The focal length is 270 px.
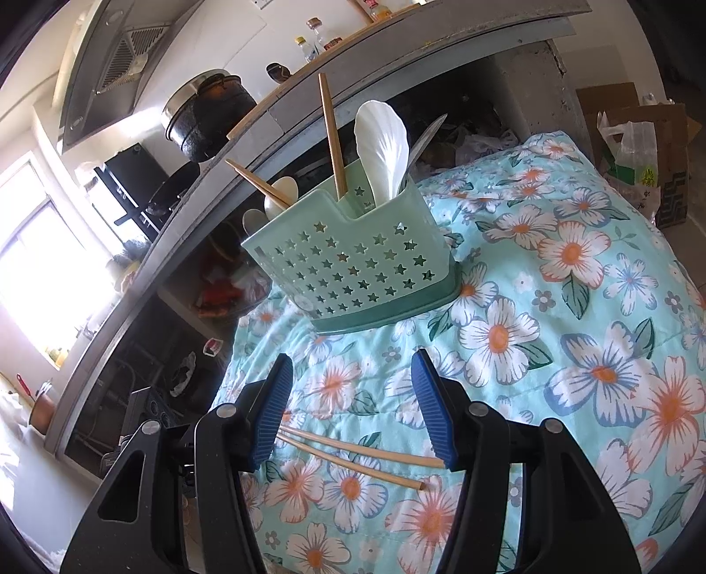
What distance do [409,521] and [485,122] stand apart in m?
0.774

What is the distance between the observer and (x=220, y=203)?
560 mm

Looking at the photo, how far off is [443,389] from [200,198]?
635 mm

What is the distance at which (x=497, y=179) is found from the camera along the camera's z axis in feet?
1.046

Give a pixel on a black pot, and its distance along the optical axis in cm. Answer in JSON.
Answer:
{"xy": [208, 115], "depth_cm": 52.9}

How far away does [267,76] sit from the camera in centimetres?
75.6

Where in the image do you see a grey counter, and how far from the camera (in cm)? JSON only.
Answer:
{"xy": [221, 177], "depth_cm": 48.5}

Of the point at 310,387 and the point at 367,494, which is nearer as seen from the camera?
the point at 367,494

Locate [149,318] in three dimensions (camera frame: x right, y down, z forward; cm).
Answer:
(-116.2, 15.5, 125.8)

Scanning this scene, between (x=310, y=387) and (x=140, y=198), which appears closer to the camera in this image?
(x=310, y=387)

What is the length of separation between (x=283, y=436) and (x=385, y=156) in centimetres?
27.4

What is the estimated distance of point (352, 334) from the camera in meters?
0.282

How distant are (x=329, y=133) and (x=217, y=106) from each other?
1.908 ft

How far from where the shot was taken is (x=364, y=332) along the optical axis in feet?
0.892

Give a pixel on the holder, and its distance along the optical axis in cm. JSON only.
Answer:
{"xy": [353, 270], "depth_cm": 23.6}

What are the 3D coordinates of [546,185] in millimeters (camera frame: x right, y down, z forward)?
(231, -125, 239)

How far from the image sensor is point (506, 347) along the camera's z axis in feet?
0.532

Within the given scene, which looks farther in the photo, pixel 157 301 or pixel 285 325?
pixel 157 301

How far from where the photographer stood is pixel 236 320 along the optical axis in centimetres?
104.8

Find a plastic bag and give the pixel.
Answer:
(631, 146)

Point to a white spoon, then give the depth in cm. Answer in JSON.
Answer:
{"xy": [382, 150], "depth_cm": 19.5}

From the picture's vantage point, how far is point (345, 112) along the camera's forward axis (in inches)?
15.30
